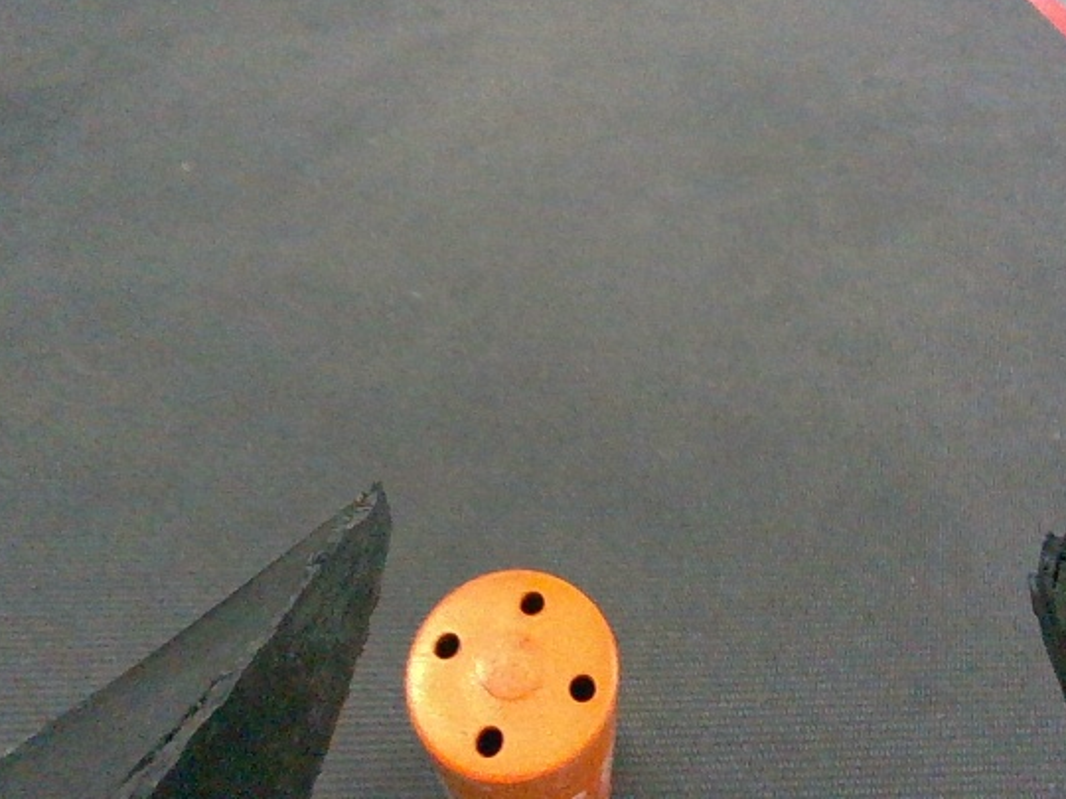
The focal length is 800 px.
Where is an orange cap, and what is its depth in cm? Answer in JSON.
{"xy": [512, 681], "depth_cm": 16.3}
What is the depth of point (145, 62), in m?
0.542
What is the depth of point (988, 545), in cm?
28.5
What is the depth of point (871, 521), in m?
0.289
